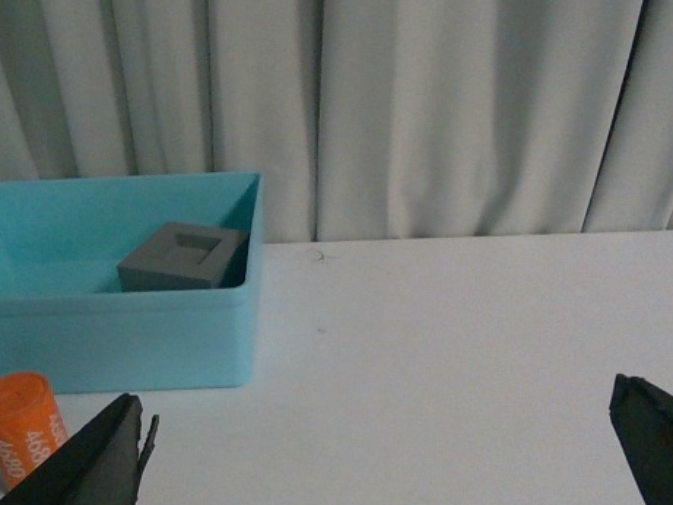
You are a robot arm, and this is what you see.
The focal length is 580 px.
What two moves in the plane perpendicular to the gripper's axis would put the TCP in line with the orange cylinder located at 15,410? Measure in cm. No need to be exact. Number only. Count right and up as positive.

[-19, -18]

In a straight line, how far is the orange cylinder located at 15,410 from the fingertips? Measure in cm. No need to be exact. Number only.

32

